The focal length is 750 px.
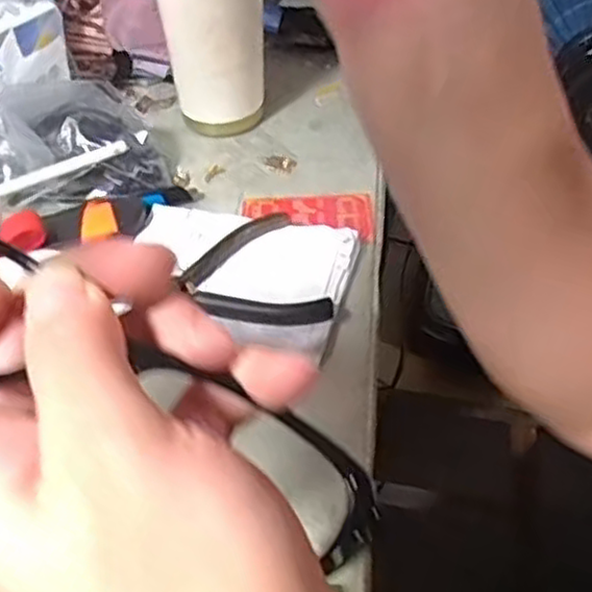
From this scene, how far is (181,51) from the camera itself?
0.553 meters

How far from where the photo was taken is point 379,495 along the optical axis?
1.025 metres

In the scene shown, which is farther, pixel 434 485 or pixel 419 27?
pixel 434 485

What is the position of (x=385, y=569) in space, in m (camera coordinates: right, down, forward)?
(0.125, 0.386, 1.063)

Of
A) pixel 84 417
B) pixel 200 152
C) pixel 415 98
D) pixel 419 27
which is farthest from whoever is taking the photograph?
pixel 200 152

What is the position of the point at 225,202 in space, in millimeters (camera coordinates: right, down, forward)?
(-49, -65, 525)

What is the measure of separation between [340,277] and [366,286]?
0.017 meters

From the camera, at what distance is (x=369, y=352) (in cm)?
43.0

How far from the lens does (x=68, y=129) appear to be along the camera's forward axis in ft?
1.705

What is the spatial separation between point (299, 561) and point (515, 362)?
0.679ft

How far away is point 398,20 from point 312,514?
0.779ft

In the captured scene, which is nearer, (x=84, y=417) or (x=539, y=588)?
(x=84, y=417)

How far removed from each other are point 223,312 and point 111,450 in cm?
31.1

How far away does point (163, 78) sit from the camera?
63.5 cm

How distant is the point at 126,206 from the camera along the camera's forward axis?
1.631 ft

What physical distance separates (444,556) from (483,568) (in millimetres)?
52

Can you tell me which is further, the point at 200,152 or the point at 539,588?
the point at 539,588

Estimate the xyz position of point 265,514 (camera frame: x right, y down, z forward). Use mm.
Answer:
(-5, 37, 128)

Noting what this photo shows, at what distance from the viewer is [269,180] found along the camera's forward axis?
549mm

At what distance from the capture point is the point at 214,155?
22.38 inches

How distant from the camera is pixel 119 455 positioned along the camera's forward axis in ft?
0.409

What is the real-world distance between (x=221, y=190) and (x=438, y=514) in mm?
650

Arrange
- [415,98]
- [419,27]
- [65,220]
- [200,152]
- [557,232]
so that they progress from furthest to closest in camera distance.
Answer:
[200,152], [65,220], [557,232], [415,98], [419,27]
